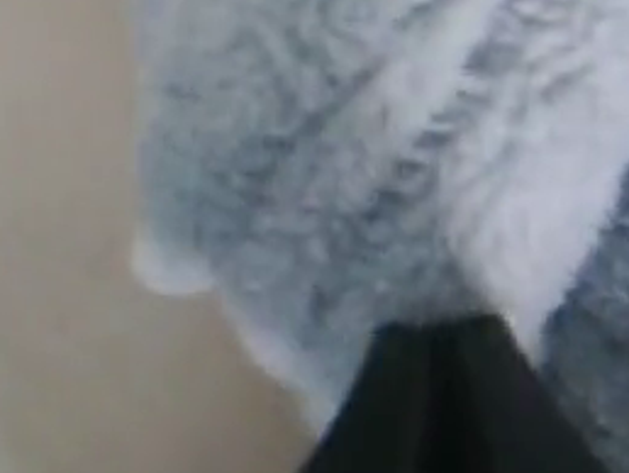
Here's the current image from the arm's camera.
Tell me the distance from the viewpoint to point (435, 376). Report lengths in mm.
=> 105 millimetres.
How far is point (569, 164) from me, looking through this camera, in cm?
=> 11.4 centimetres.
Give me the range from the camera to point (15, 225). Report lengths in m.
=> 0.220 metres.
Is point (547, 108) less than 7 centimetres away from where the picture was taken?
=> No.
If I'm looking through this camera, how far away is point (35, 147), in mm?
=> 215 millimetres.
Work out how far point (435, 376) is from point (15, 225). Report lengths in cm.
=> 13.2 centimetres.
